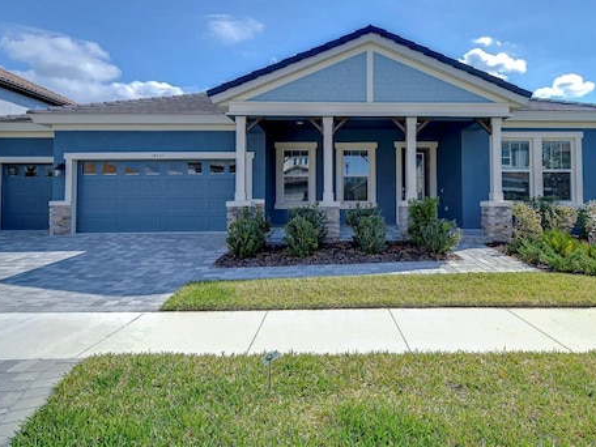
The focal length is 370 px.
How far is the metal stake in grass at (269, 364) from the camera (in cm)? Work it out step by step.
Edges: (279, 351), (268, 392)
Real span ≈ 35.4 cm
Apparent span = √((279 - 268)² + (392 - 351)²) = 42 px
Depth = focal length · real span / apparent span = 370 · 35.4 / 42 = 311.9 cm
